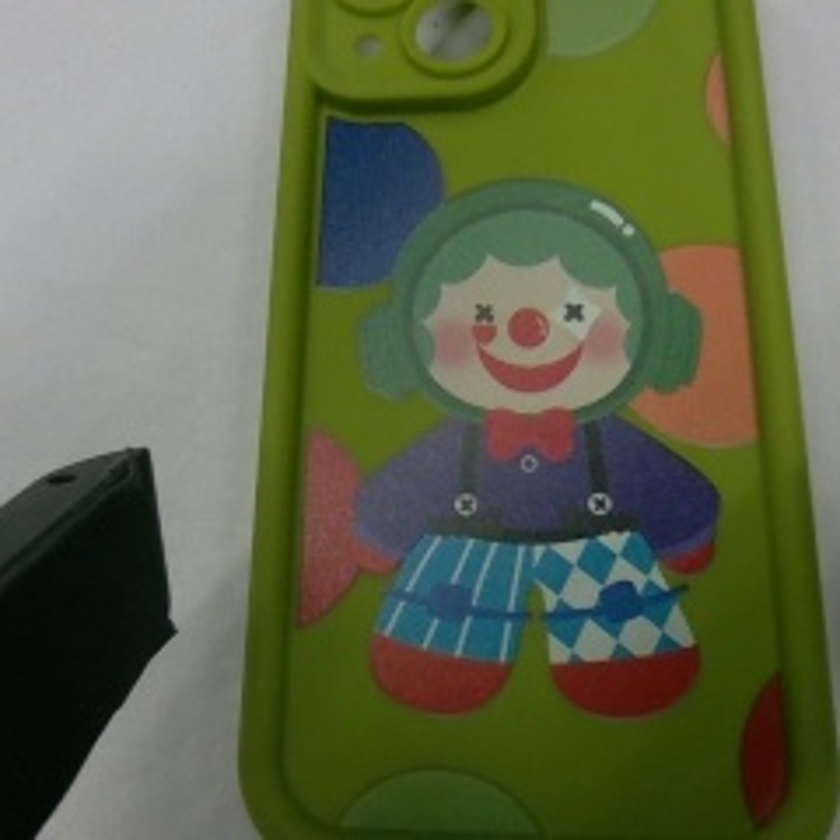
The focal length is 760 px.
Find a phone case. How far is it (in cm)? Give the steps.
Location: (537, 670)
Edge pixels: (264, 418), (799, 418)
Size in pixels = 799 - 264 = 535 px
Actual size ≈ 7.6 cm
Depth = focal length · actual size / size in pixels = 760 · 7.6 / 535 = 10.8 cm
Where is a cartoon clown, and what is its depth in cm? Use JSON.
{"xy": [537, 498], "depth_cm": 10.6}
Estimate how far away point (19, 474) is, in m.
0.123
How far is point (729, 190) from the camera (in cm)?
11.6
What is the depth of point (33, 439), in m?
0.124
